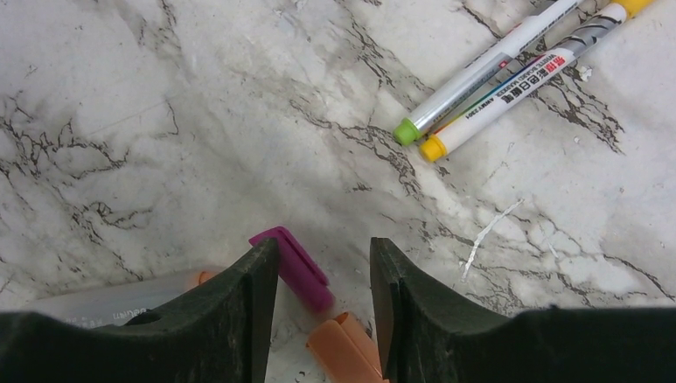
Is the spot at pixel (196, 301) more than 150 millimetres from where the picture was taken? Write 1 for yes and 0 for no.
0
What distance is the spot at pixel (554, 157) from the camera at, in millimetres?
163 millimetres
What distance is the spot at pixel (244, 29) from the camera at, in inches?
6.5 inches
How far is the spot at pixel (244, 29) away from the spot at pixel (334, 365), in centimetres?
14.5 centimetres
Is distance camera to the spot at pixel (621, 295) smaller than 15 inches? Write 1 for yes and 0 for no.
1
